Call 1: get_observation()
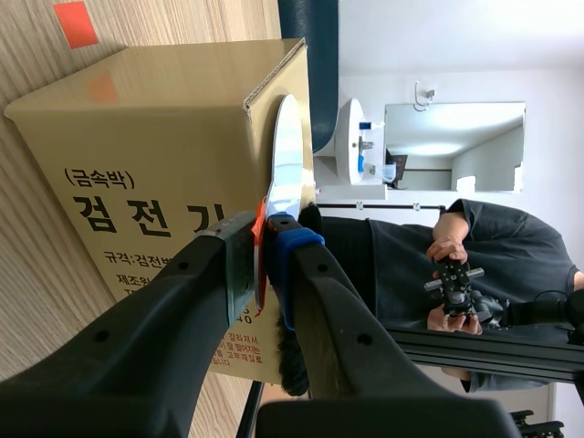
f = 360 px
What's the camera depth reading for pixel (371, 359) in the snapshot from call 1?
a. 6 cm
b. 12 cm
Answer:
a
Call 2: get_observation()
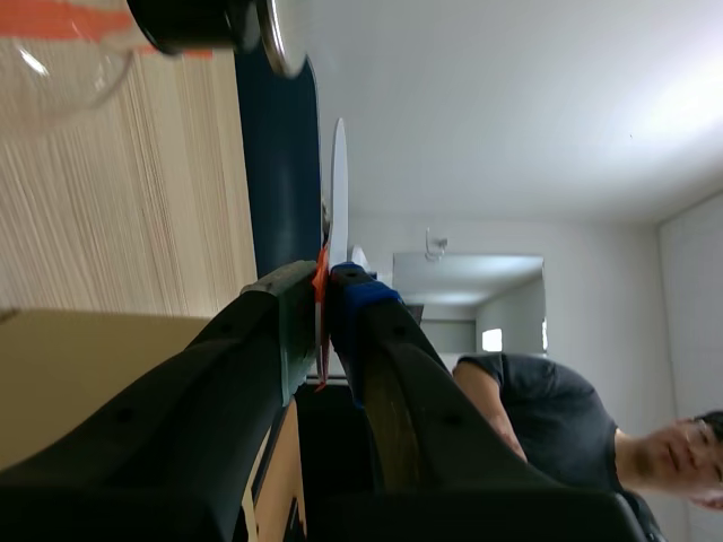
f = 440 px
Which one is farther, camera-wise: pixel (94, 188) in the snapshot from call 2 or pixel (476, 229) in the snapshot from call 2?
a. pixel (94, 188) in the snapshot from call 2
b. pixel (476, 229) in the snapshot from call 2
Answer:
b
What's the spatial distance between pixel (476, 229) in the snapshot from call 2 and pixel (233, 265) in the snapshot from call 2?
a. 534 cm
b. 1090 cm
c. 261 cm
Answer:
c
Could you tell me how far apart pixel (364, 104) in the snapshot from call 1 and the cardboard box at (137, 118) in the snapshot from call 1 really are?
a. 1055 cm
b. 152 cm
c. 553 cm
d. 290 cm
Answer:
d
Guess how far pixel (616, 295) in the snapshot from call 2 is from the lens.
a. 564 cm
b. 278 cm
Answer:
b
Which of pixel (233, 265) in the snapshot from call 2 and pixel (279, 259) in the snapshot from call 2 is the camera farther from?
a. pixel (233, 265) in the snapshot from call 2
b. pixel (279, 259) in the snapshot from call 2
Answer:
b
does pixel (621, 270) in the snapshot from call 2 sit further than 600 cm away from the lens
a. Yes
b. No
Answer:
b
